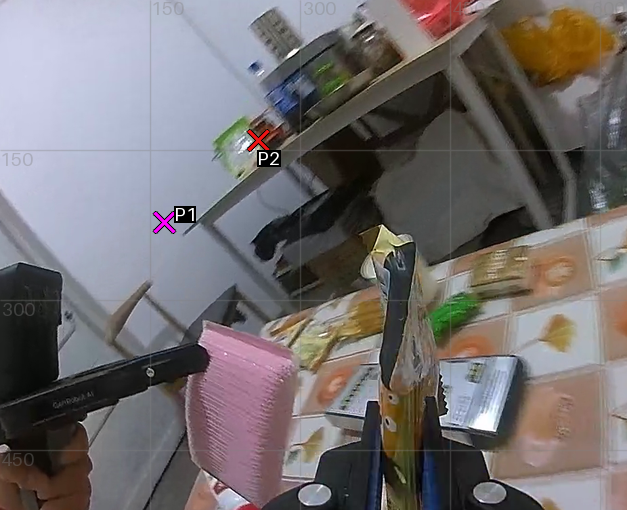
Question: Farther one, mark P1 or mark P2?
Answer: The farther one is mark P1.

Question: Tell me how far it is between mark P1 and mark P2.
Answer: The distance is about 0.87 m.

